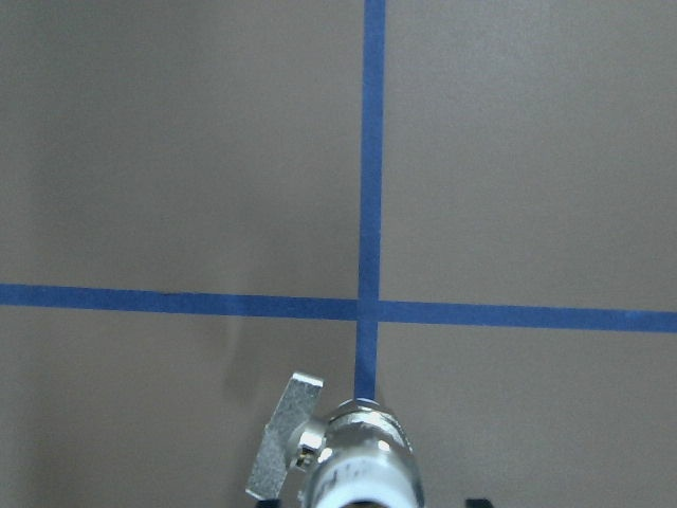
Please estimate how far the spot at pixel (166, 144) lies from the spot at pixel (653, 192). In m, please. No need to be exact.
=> 0.23 metres
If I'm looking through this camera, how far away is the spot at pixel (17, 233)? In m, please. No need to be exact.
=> 0.23 metres
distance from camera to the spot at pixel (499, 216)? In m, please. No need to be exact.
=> 0.23 metres
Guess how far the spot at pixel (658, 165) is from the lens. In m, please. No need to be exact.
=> 0.23 metres
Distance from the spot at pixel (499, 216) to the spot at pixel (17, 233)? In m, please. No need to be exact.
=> 0.23 metres
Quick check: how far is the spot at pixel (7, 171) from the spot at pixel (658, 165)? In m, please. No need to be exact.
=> 0.31 metres
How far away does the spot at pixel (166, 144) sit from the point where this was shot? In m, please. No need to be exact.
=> 0.23 metres
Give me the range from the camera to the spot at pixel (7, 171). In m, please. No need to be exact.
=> 0.23 metres
